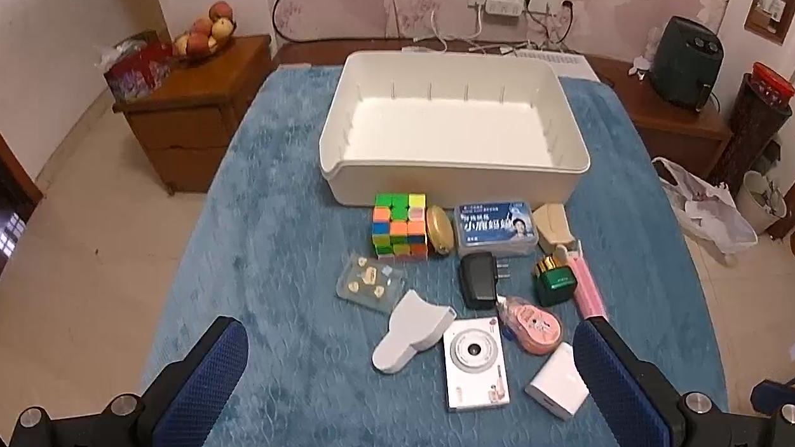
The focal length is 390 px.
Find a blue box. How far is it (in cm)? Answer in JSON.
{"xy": [494, 226], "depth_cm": 40.4}
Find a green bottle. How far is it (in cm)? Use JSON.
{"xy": [554, 280], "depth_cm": 35.7}
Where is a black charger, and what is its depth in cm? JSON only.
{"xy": [477, 280], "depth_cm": 37.5}
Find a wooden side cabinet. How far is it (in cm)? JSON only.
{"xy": [196, 112], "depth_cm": 105.7}
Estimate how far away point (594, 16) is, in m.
1.188
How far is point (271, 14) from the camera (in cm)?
130.3
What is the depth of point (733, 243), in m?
1.036
